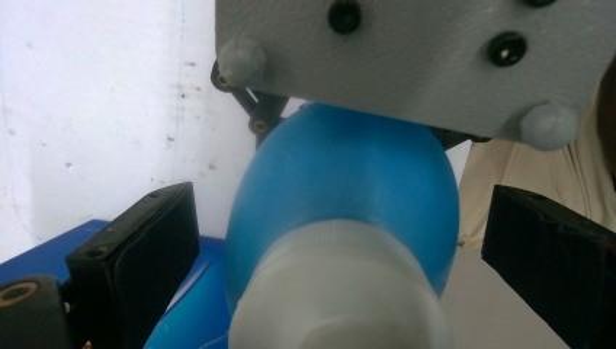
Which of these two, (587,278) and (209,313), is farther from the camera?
(209,313)

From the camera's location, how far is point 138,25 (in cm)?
30.0

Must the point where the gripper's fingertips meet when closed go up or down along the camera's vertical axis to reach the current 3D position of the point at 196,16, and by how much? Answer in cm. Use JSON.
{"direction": "up", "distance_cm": 15.7}

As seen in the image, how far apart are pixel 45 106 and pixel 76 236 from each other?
5.40 inches

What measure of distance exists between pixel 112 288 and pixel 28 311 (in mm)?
13

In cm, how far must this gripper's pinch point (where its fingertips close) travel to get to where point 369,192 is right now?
3.9

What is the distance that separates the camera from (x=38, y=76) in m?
0.314

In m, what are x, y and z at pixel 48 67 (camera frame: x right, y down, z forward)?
(-0.259, -0.107, 0.312)

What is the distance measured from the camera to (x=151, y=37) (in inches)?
11.90

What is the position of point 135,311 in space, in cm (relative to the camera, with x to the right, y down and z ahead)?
(-3.8, 3.0, 7.0)

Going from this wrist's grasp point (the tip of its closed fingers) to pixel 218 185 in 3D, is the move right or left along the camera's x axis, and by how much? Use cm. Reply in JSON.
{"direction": "left", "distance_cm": 10.5}

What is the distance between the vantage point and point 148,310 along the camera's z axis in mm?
75

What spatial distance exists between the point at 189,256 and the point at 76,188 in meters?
0.327

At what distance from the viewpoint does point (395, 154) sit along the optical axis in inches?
3.14

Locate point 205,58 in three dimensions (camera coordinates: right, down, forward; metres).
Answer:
(-0.100, -0.113, 0.306)

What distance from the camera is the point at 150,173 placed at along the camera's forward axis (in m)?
0.335

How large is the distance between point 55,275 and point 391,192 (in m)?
0.283

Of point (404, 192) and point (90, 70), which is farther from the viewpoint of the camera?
point (90, 70)

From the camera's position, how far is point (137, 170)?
1.097 ft

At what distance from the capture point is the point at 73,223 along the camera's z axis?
351mm

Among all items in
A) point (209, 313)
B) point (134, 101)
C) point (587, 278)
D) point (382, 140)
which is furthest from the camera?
point (134, 101)

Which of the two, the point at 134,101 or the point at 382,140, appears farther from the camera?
the point at 134,101

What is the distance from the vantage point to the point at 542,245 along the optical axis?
70mm

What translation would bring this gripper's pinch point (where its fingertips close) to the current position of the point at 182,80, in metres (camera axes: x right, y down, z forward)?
(-0.134, -0.101, 0.198)

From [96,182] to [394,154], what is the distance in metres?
0.361

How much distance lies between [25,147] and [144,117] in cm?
13.7

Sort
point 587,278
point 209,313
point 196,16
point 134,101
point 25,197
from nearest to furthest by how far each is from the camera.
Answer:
point 587,278
point 209,313
point 196,16
point 134,101
point 25,197
